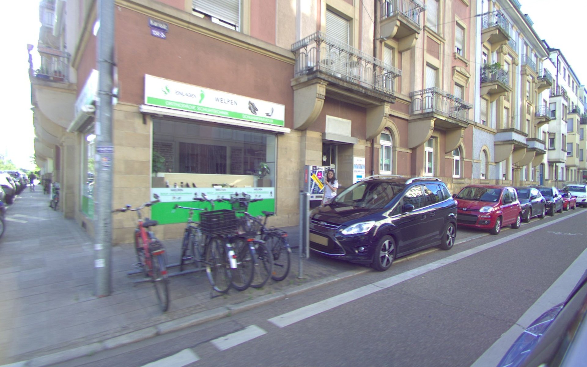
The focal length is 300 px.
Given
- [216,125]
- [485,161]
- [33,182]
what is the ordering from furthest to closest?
[33,182]
[485,161]
[216,125]

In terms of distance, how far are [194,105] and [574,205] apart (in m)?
25.4

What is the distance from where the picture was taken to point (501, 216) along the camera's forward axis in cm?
960

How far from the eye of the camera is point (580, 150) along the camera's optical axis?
39.6 meters

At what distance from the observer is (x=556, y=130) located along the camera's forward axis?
3268 cm

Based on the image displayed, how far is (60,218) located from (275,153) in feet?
23.9

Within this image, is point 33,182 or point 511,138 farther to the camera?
point 33,182

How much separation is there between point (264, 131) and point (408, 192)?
4.15 metres

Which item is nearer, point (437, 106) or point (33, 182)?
point (437, 106)

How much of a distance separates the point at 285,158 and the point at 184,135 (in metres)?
4.49

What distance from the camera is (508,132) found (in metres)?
20.9

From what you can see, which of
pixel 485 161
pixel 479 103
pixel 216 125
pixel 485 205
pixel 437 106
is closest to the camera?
pixel 216 125

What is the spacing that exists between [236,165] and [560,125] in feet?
123

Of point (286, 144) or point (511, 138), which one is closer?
point (286, 144)

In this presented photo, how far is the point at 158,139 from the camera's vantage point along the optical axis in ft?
34.9

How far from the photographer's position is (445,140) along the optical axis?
15.6m

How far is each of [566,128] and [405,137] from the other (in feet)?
104

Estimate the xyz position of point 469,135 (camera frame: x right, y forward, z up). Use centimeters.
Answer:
(1081, 1821, 255)

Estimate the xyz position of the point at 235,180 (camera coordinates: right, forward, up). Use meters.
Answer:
(-1.54, 8.61, -0.01)

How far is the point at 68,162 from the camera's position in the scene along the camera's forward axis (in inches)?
402

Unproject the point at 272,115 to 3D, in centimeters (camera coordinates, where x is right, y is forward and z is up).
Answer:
(-48, 858, 175)

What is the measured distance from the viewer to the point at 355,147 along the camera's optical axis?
35.5 feet

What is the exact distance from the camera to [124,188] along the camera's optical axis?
6.30m
